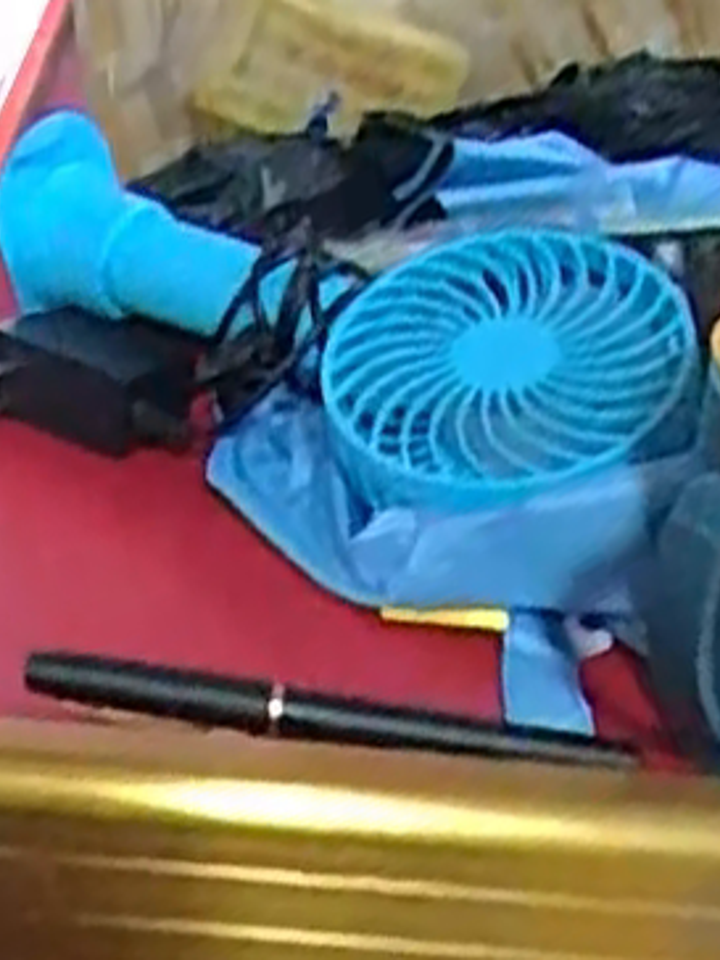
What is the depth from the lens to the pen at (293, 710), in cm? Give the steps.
Opposite edges: (22, 667), (633, 764)
Actual size across the line of sight ~ 14.6 cm
Size in pixels = sqrt((633 - 22)**2 + (764 - 667)**2) = 619 px
Focal length ~ 1800 px
Depth = focal length * actual size / size in pixels = 1800 * 14.6 / 619 = 42.5 cm
